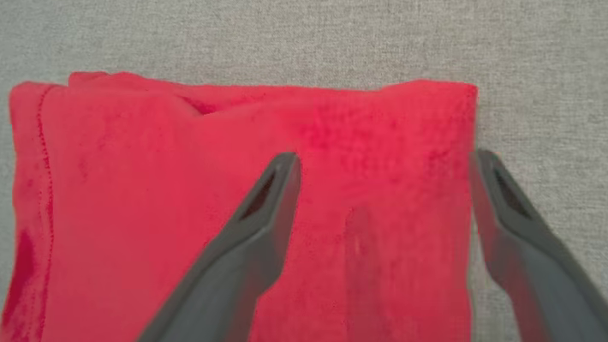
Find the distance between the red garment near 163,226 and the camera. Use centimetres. 19 centimetres
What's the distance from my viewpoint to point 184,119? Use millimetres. 191 millimetres
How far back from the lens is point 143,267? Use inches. 8 inches
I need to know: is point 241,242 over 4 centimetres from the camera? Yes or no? Yes
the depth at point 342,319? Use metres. 0.17 metres
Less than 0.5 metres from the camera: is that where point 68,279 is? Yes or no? Yes
